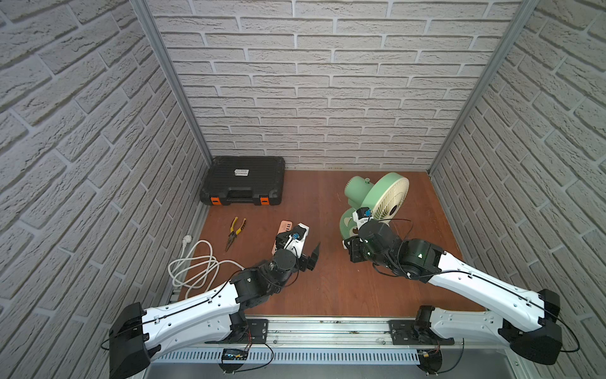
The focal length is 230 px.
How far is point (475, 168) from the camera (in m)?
0.938
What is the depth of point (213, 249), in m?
0.923
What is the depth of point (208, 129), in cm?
107.3
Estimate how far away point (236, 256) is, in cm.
92.4
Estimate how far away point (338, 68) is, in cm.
86.2
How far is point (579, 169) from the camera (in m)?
0.568
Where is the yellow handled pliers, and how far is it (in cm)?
(233, 234), 97.5 cm
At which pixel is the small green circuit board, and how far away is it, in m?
(228, 353), 0.732 m
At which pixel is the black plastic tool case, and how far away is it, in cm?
(243, 179), 109.5 cm
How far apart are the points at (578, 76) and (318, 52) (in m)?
0.721
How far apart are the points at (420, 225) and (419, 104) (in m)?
0.525
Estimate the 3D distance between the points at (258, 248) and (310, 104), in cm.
64.8
